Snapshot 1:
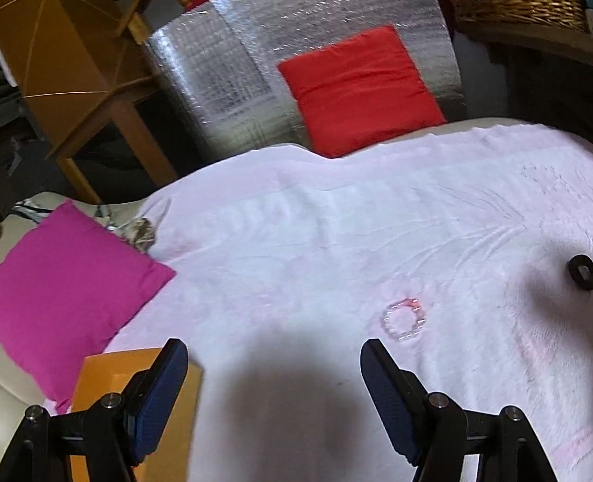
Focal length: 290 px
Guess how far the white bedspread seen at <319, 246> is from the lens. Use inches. approximately 16.3 in
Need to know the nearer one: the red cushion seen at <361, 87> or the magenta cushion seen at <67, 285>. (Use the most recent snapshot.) the magenta cushion
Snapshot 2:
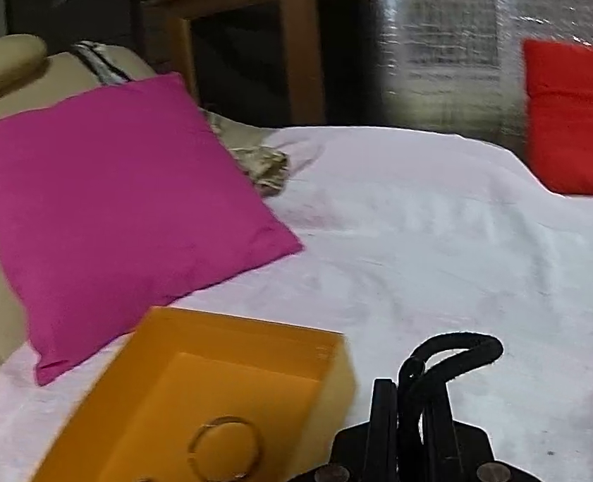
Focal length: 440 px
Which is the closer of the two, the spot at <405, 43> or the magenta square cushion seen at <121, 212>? the magenta square cushion seen at <121, 212>
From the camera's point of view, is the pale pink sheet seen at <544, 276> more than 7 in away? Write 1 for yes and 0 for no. 1
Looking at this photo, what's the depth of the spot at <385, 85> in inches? approximately 42.4 in
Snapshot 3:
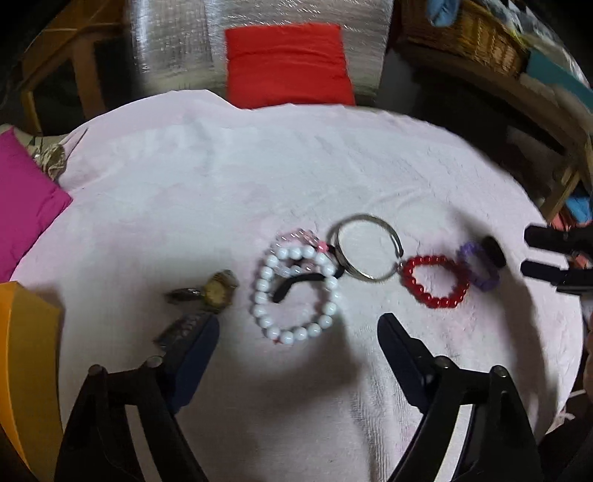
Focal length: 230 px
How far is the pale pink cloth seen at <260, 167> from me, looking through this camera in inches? approximately 10.4 in
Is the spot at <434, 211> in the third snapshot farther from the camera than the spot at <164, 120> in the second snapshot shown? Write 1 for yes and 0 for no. 0
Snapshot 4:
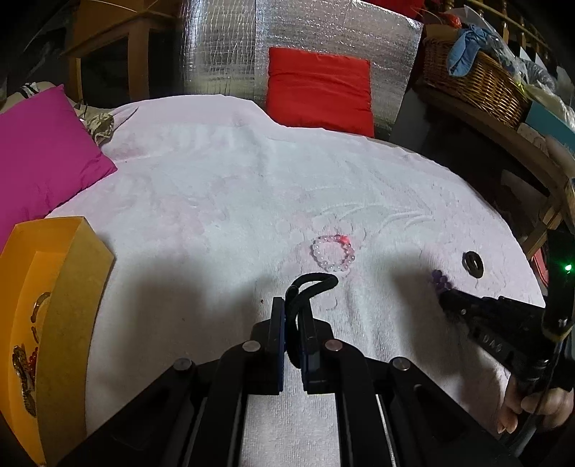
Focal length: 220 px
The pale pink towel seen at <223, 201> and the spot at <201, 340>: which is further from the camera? the pale pink towel seen at <223, 201>
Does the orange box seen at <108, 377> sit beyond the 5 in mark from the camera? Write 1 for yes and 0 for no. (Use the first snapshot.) 1
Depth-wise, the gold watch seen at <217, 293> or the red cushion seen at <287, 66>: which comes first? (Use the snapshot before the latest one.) the gold watch
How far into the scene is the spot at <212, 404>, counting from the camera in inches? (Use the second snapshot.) approximately 14.0 in
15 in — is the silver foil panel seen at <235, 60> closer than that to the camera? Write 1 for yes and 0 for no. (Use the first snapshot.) 0
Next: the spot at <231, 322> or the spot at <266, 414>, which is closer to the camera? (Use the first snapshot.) the spot at <266, 414>
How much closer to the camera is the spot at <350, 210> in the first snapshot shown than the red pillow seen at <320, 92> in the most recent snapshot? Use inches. 6.6 in
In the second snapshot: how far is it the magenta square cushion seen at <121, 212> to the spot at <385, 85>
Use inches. approximately 32.1 in
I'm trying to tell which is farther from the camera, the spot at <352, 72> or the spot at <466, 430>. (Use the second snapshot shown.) the spot at <352, 72>
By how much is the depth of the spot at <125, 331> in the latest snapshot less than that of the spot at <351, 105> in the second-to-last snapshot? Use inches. 18.2 in
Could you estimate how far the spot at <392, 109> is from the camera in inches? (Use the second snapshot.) approximately 43.4 in
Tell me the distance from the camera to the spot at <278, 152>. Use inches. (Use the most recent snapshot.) approximately 15.3 in
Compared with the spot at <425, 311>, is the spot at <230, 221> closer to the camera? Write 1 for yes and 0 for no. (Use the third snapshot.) 0
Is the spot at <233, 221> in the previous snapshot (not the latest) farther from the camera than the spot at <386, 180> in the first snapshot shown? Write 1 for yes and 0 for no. 0
